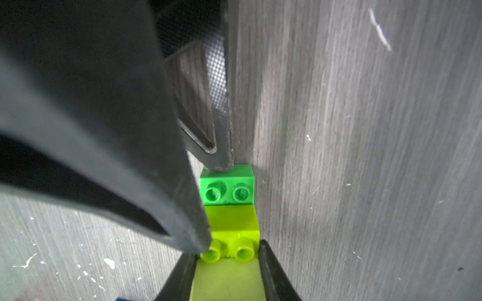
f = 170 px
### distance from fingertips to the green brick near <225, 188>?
~0.031 meters.

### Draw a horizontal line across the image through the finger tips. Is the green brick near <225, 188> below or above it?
Above.

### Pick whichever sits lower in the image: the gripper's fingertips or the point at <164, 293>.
The point at <164, 293>.

